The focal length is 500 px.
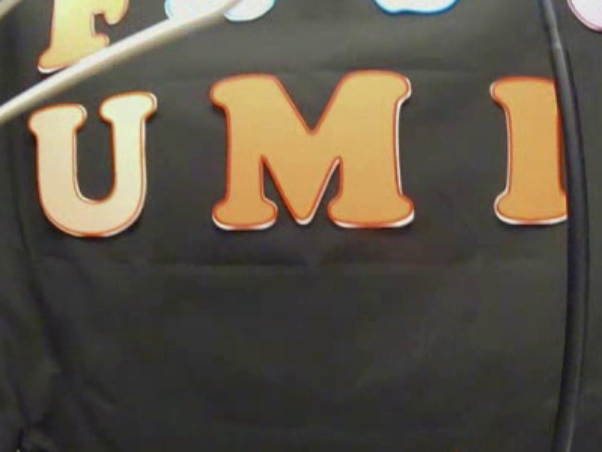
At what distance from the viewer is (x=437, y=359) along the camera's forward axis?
2.872ft

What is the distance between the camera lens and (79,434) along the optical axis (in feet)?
3.233

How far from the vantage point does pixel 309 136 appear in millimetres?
890

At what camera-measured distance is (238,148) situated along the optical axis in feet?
2.957

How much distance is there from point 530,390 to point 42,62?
1.377m

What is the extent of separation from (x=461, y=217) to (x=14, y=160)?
99.7 centimetres

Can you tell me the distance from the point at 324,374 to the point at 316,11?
2.745 ft

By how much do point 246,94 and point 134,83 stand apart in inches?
9.90

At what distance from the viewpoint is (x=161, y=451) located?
94.5 cm

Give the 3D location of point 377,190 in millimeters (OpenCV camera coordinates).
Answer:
(140, -74, 878)

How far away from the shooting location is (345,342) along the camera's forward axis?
2.927 ft

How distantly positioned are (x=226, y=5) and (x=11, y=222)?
1.069 meters

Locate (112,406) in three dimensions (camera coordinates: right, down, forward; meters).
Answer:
(-0.427, 0.452, 0.950)

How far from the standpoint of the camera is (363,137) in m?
0.882

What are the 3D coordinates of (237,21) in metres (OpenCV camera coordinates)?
(-0.136, -0.488, 0.926)

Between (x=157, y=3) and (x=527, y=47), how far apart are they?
81.6cm

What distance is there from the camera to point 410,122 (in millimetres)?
885

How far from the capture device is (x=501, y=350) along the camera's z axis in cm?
86.2
